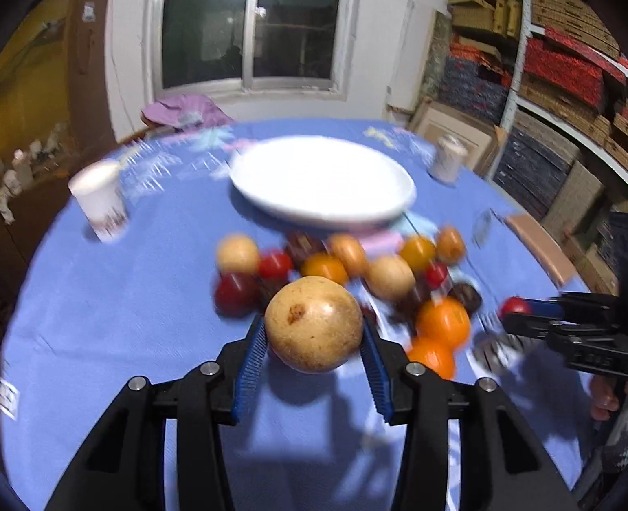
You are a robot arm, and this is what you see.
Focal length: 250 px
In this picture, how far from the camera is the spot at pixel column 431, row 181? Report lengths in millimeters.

430mm, roughly.

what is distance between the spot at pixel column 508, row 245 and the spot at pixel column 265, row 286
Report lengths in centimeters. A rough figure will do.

That's roughly 37cm.

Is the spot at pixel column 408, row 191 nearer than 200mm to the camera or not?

no

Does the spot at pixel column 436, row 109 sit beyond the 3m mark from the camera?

no

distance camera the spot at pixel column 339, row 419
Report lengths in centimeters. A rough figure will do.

Close to 14cm.

